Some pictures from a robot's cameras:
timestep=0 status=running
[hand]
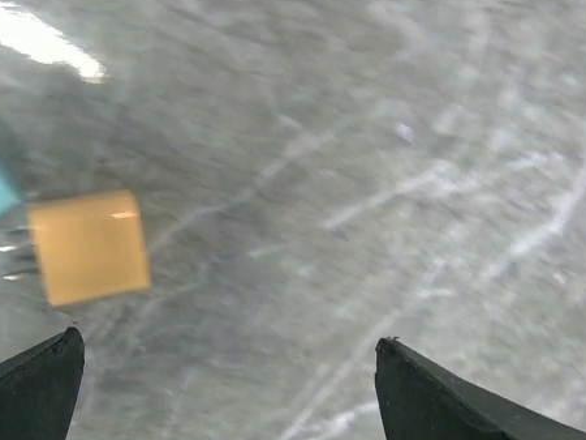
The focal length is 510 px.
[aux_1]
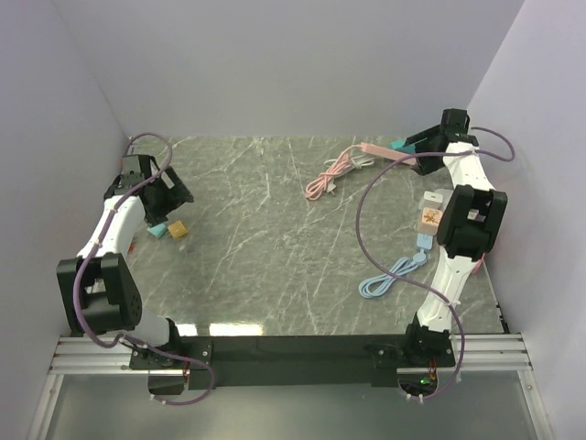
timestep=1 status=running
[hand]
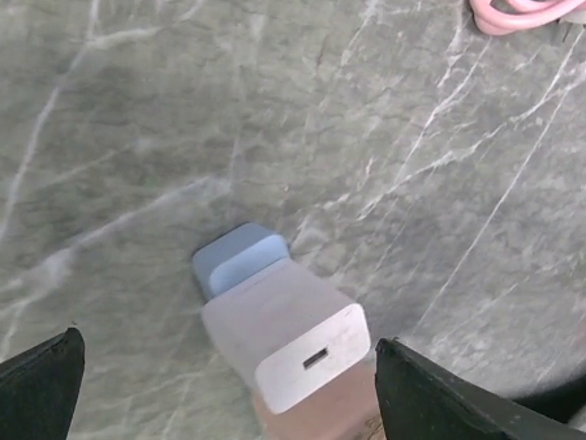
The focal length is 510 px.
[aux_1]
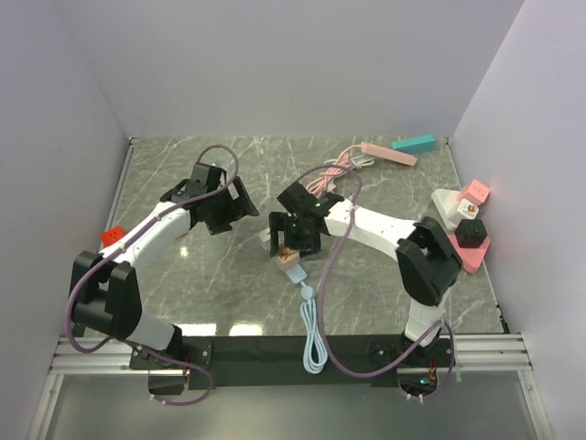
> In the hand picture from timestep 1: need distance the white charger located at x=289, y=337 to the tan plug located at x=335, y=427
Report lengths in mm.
60 mm
